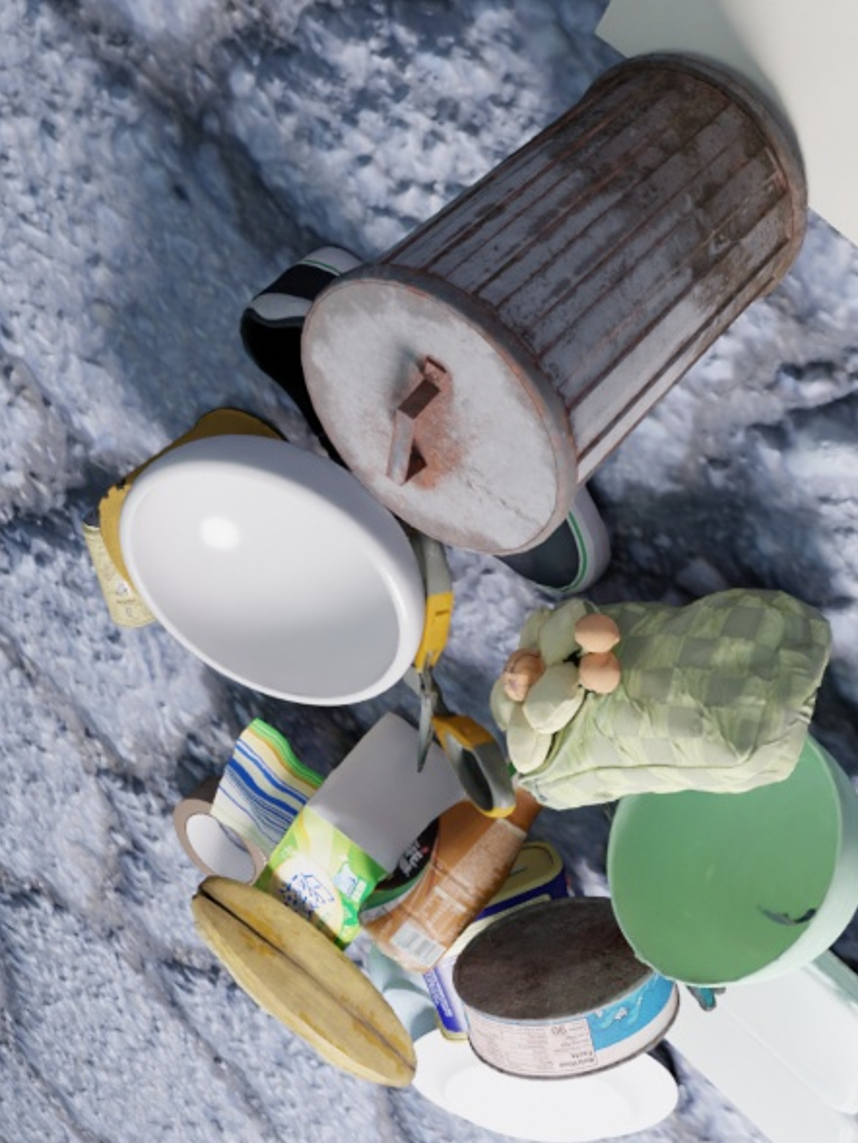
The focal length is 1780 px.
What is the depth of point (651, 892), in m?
1.01
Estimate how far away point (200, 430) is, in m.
1.04
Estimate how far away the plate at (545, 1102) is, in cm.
122.8
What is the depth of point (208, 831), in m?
1.33
